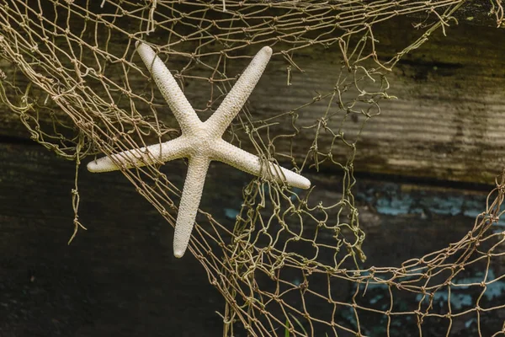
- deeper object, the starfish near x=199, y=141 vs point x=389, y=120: point x=389, y=120
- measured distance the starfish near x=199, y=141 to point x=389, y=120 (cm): 17.2
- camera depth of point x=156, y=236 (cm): 68.1
